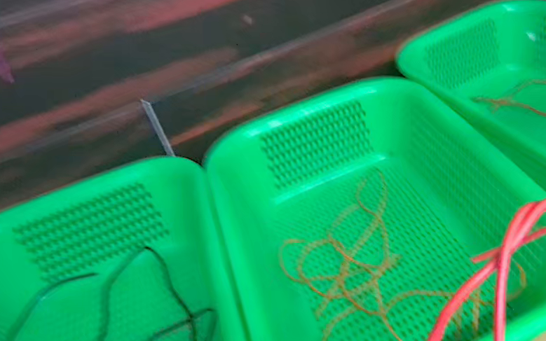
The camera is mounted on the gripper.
Prompt: Which of point [362, 321] or point [134, 330] is the shorter distance from the camera?
Response: point [362, 321]

Prompt: Which of point [41, 279] or point [441, 263] is the shorter distance from the camera?
Response: point [441, 263]

Prompt: Please report the distance between the lens and point [340, 94]. Measure in cm. Leave out the unit.
Response: 58.0

Prompt: Depth of point [14, 232] from the viewer, in cm? Leave out the unit.
Response: 56.7

Prompt: In this picture, how far from the camera is point [355, 191], in cm? Leave out the unit.
Response: 57.4

